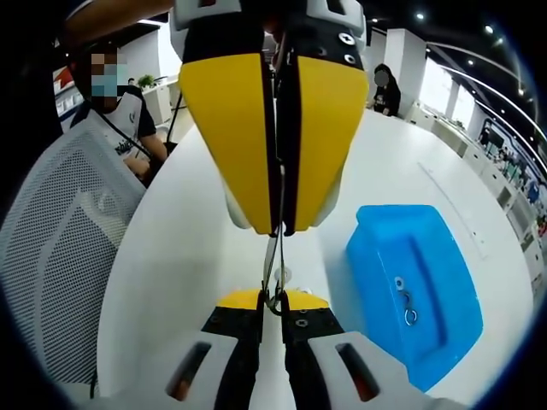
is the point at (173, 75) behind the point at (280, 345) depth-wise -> Yes.
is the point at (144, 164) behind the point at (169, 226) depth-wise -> Yes.
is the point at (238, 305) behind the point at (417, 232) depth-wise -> No.
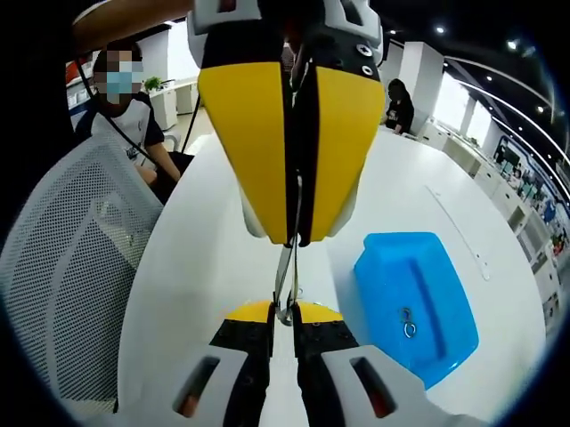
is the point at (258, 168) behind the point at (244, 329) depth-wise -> No.
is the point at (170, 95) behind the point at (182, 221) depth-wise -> Yes.
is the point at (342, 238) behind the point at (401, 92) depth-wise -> No.
